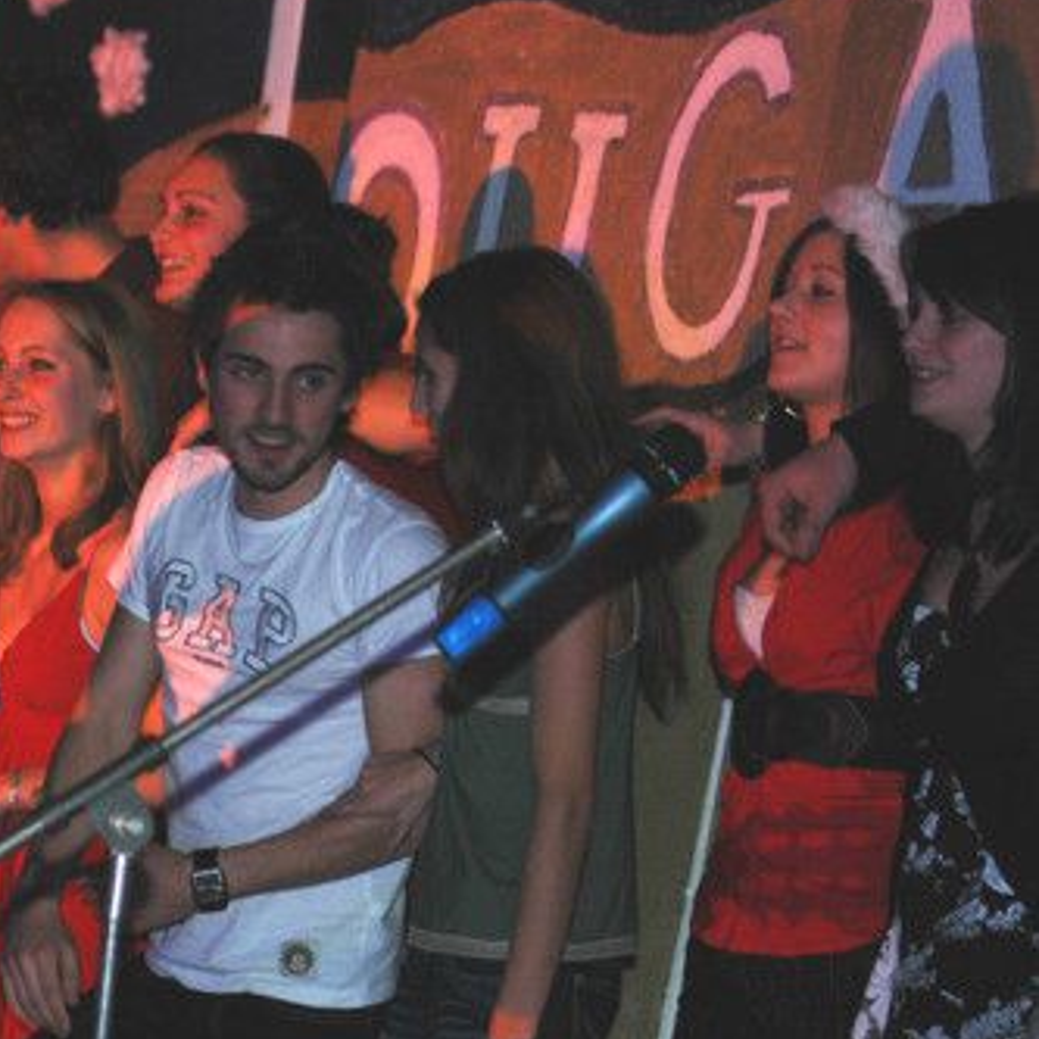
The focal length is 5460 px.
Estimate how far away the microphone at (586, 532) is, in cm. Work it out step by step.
Edges: (437, 646), (693, 435)
Physical span across the view ~ 27.3 cm
Span in pixels = sqrt((693 - 437)**2 + (646 - 435)**2) = 332 px
Distance = focal length * physical span / span in pixels = 5460 * 27.3 / 332 = 449.0 cm
